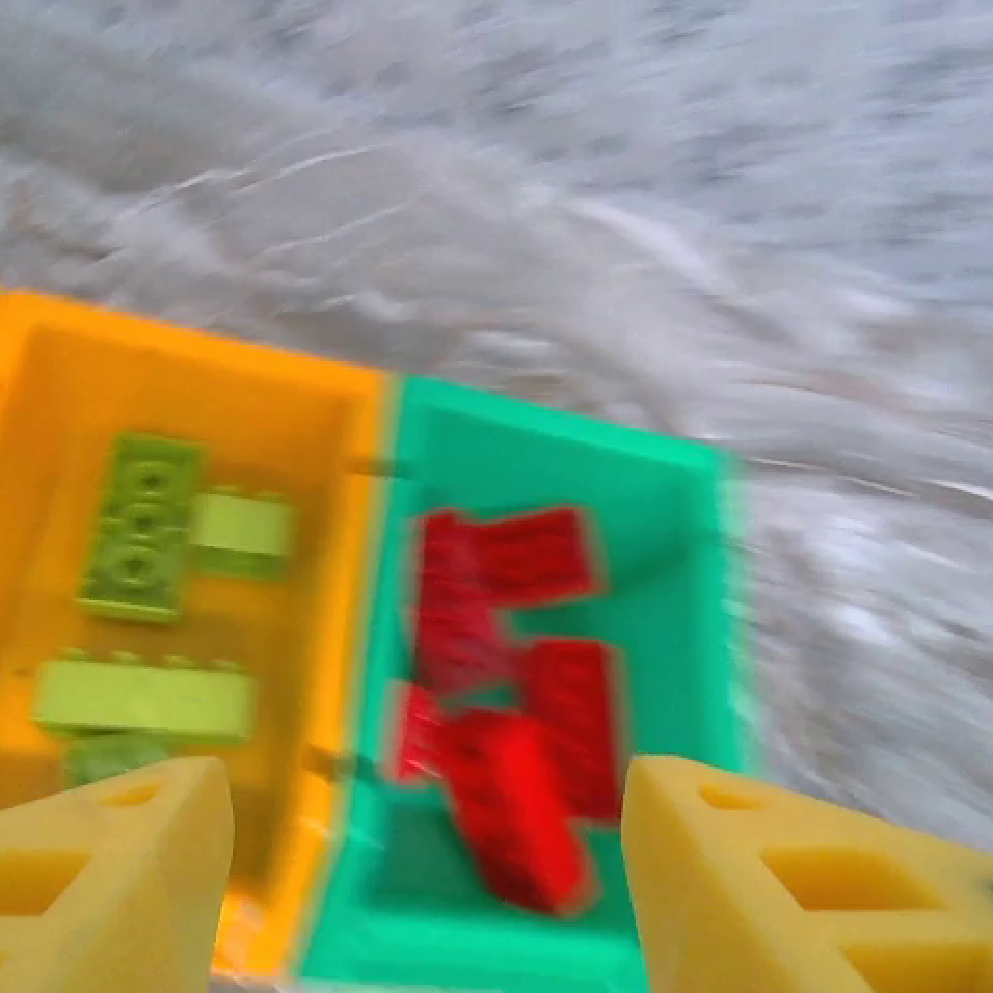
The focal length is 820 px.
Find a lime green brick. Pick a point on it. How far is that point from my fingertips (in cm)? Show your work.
Where the fingertips would meet: pixel (426, 802), depth ~ 9.3 cm
Lime green brick: pixel (140, 545), depth ~ 28.0 cm
Forward = object depth - fingertip depth = 28.0 - 9.3 = 18.7 cm
Right of the fingertips ~ -9.6 cm
Down from the fingertips ~ -1.8 cm
Straight-line distance = sqrt(forward**2 + right**2 + down**2) = sqrt(18.7**2 + (-9.6)**2 + (-1.8)**2) = 21.1 cm
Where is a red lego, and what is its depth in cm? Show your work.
Position in the image: (568, 676)
Opposite edges: (567, 637), (574, 812)
Span in pixels = sqrt((574 - 567)**2 + (812 - 637)**2) = 175 px
Physical span ~ 6.0 cm
Depth = focal length * physical span / span in pixels = 820 * 6.0 / 175 = 28.1 cm
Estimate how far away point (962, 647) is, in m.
0.375
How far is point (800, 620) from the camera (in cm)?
36.0
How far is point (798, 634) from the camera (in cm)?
35.6
